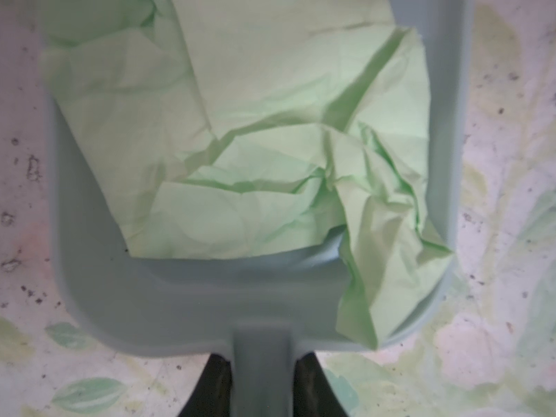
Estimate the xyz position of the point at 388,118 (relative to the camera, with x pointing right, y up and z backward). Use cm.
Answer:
(3.4, 2.6, -7.5)

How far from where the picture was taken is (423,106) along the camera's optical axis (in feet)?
0.266

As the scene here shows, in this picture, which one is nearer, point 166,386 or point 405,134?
point 405,134

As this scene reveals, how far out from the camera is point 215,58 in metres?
0.063

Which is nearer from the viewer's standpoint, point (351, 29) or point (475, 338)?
point (351, 29)

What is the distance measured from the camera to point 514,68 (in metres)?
0.095

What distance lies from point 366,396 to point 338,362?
0.026m

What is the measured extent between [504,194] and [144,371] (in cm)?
18.1

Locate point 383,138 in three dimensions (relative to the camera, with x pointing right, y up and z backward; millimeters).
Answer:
(33, 21, -75)

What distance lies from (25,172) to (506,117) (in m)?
0.194

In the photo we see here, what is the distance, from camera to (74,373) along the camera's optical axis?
11.0cm

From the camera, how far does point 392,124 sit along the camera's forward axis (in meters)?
0.076

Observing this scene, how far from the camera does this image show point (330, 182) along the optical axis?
0.072 metres

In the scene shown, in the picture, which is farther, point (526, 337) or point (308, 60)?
point (526, 337)

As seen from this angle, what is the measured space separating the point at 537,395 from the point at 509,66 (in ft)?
0.506

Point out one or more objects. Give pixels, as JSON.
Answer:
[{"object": "dustpan", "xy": [154, 307]}]

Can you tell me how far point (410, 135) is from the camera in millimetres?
79

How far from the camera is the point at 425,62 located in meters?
0.084
